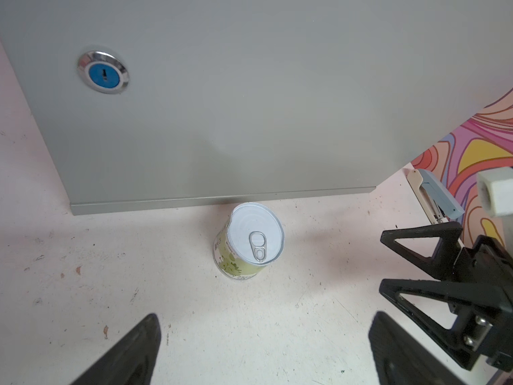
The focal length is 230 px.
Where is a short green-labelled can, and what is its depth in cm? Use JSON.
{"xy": [248, 245], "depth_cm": 25.5}
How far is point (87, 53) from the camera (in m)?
0.13
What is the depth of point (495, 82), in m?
0.30
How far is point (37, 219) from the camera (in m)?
0.23
